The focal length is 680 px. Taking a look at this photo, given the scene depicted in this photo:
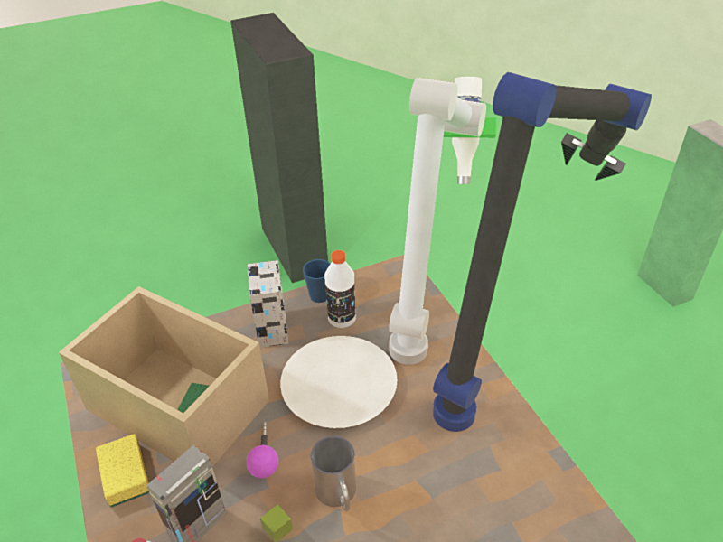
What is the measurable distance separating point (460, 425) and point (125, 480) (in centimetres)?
60.5

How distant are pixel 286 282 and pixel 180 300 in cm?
43.2

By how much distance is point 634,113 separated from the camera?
109.1 cm

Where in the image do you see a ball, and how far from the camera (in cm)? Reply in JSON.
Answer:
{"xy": [262, 462], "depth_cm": 117.6}

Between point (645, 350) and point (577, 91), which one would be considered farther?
point (645, 350)

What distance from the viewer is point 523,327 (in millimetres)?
2564

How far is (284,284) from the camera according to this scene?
2772mm

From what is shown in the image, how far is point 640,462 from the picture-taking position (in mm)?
2125

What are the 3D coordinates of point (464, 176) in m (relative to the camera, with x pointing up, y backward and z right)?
(0.211, -1.505, 0.229)

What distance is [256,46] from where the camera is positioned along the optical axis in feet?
7.320

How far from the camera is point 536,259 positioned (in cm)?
285.1

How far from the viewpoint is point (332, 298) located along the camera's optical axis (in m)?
1.428

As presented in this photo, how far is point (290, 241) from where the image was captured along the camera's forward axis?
8.622 feet

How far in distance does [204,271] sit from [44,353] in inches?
26.99

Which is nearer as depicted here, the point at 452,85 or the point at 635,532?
the point at 452,85

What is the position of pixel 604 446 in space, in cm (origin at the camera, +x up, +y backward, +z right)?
(-56.5, -216.9, 78.0)

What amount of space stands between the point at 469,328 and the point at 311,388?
37.8 centimetres

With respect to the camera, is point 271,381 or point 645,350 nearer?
point 271,381

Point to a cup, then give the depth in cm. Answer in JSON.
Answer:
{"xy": [314, 280], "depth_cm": 148.2}

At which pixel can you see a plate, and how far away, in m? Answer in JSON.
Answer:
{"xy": [338, 381], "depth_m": 1.365}

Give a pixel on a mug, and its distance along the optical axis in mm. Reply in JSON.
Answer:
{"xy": [333, 461], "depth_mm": 1197}
